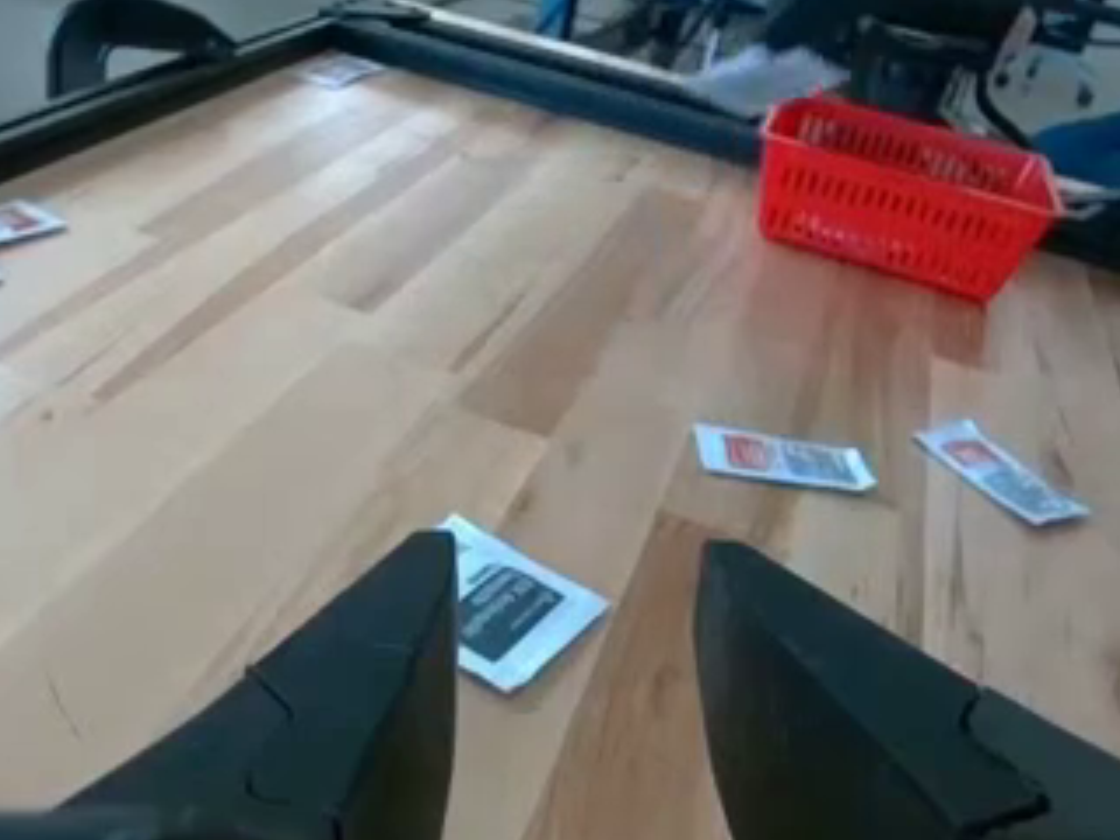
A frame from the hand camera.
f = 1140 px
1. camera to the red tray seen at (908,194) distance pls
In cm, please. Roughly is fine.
Around 58 cm.
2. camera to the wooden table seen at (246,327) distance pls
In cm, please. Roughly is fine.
Around 44 cm.
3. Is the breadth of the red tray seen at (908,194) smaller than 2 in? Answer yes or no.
No.
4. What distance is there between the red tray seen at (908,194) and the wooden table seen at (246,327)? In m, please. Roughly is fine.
Around 0.35 m.
